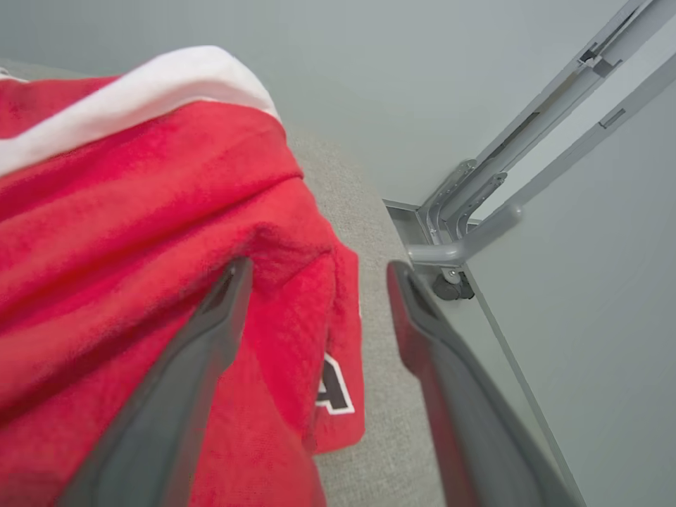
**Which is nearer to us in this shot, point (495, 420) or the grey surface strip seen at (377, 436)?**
point (495, 420)

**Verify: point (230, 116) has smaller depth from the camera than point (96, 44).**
yes

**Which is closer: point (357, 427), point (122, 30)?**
point (357, 427)

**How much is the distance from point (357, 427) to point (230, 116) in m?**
about 0.136 meters

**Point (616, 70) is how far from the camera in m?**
about 0.593 meters

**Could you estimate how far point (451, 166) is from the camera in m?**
about 0.785 meters

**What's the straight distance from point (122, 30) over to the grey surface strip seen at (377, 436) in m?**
about 0.542 meters

